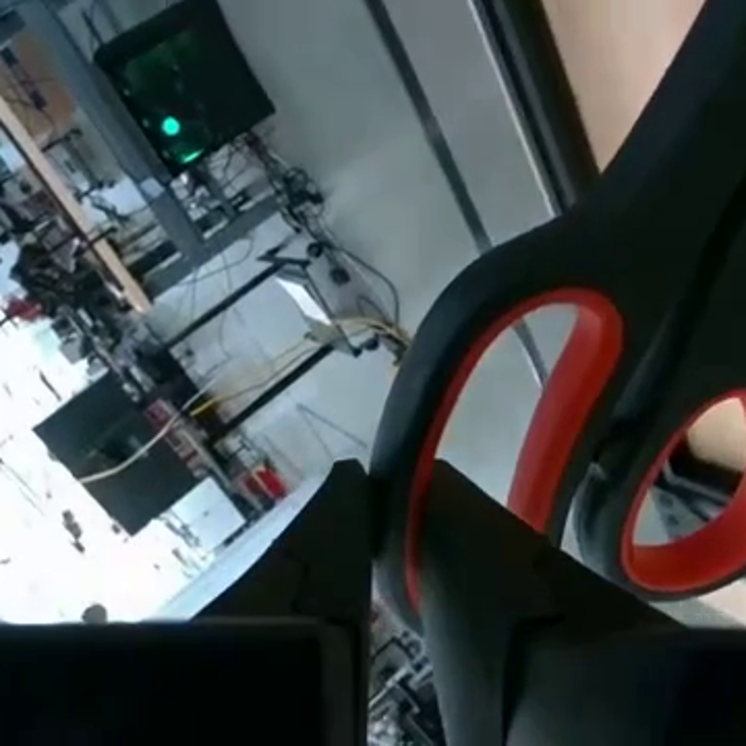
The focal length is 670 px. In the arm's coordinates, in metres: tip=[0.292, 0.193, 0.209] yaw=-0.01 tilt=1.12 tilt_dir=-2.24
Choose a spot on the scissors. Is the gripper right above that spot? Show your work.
Scissors: pixel (676, 257)
Where the gripper would land: right of the image
Error right in the image ≈ 0.002 m
Error up in the image ≈ 0.021 m
Image right, in the arm's axes = (cos(yaw), sin(yaw)) = (cos(-0.01), sin(-0.01)) = (1.000, -0.010)
Image up, in the arm's axes = (-sin(yaw), cos(yaw)) = (0.010, 1.000)
Move = error right × image right + error up × image up = 0.002 × (1.000, -0.010) + 0.021 × (0.010, 1.000) = (0.002, 0.021) m
New position = tip + move = (0.292, 0.193) + (0.002, 0.021) = (0.294, 0.214) m
Distance to move = √(0.002² + 0.021²) = 0.021 m
Lined up (within 0.02 m)? 0.021 ≥ 0.02, so no
